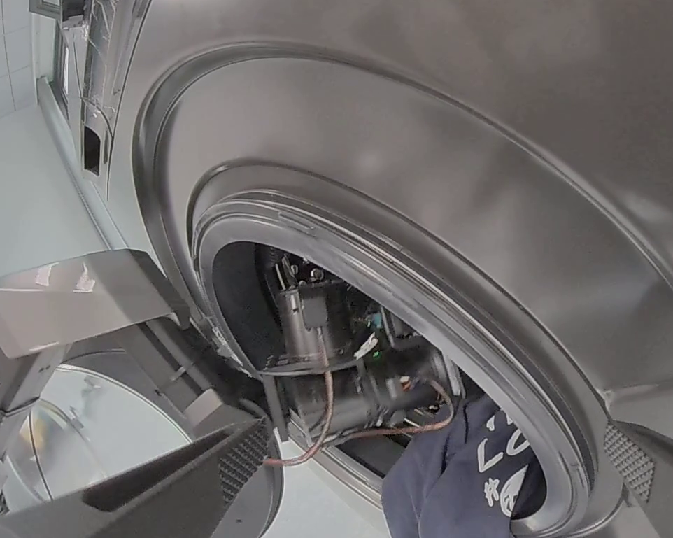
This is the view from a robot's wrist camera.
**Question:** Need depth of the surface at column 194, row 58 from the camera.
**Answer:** 5.3 inches

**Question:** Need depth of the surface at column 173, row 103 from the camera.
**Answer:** 6.9 inches

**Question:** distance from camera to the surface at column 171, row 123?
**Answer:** 7.5 inches

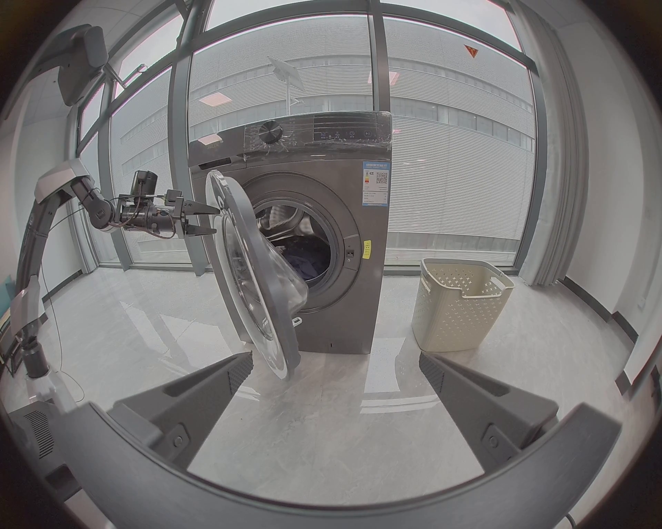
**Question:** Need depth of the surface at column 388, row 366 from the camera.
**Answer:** 25.7 inches

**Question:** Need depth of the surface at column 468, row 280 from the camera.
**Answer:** 30.1 inches

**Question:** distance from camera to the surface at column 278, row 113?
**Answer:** 36.6 inches

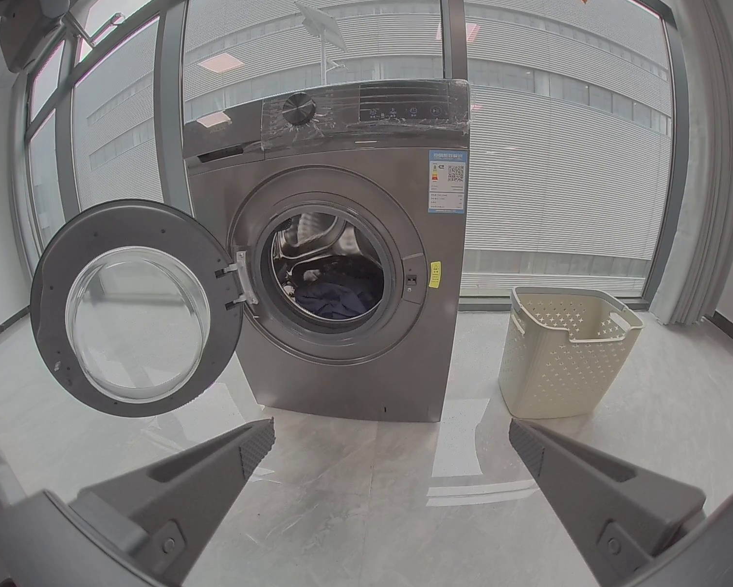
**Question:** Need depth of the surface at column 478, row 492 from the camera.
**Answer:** 19.0 inches

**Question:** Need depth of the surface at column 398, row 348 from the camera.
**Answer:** 22.8 inches

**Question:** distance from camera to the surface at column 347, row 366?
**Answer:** 24.7 inches

